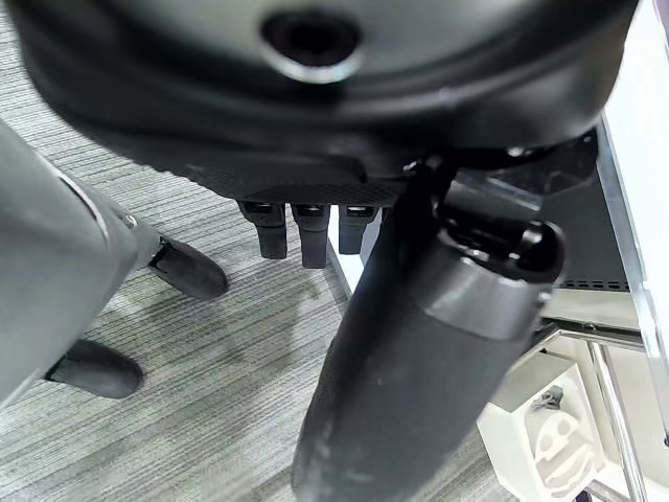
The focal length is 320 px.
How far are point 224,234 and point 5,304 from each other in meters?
0.474

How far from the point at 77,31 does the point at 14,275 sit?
0.456 feet

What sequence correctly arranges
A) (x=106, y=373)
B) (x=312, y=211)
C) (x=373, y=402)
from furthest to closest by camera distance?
(x=106, y=373)
(x=312, y=211)
(x=373, y=402)

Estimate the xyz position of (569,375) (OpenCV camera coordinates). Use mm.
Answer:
(453, 231, 648)

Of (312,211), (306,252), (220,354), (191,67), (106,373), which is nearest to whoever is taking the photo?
(191,67)

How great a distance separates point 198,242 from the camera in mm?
575

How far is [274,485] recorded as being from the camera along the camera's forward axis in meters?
0.631

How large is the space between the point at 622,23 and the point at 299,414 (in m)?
0.706

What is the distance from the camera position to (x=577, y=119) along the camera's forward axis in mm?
49

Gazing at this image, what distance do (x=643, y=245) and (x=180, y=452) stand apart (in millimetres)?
714

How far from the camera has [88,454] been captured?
20.83 inches

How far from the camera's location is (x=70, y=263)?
0.163m

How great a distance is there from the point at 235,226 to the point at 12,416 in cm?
46.7

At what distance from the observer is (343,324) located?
3.05 inches

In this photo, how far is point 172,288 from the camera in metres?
0.564

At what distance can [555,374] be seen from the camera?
0.642 m

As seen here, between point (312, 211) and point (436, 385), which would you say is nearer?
point (436, 385)

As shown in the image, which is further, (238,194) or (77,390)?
(77,390)

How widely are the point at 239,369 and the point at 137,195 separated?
1.185 feet

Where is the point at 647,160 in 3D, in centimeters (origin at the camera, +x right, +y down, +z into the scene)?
(18.7, -6.4, 19.5)

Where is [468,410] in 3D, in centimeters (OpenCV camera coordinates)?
(2.4, 2.9, 6.3)

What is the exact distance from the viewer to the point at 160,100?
0.050m

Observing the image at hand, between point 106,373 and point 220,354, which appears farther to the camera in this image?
point 220,354
